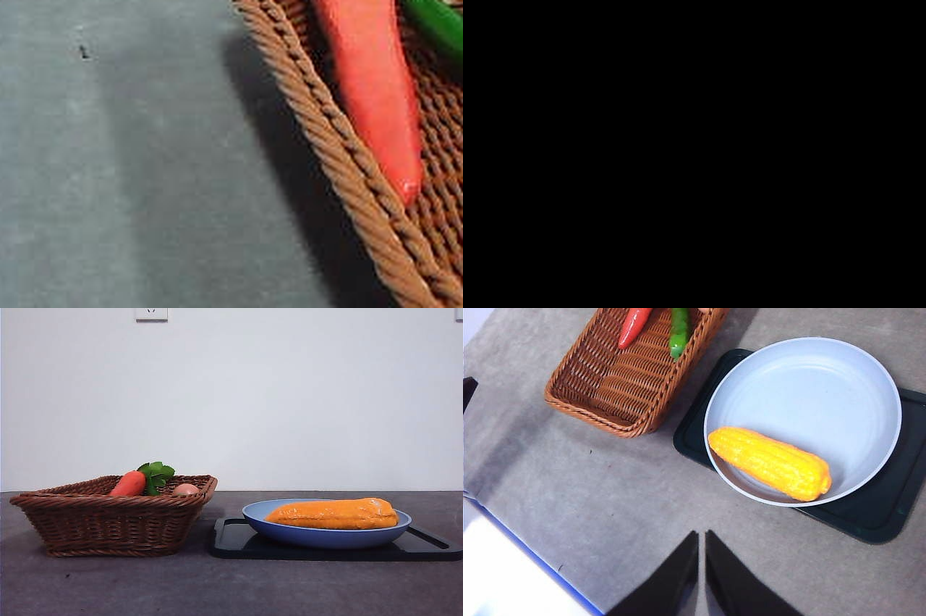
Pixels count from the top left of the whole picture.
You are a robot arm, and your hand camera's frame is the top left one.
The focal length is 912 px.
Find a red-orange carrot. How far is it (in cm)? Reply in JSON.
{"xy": [369, 49], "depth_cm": 36.8}
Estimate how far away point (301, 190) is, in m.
0.373
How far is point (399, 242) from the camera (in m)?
0.240
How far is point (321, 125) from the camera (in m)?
0.293
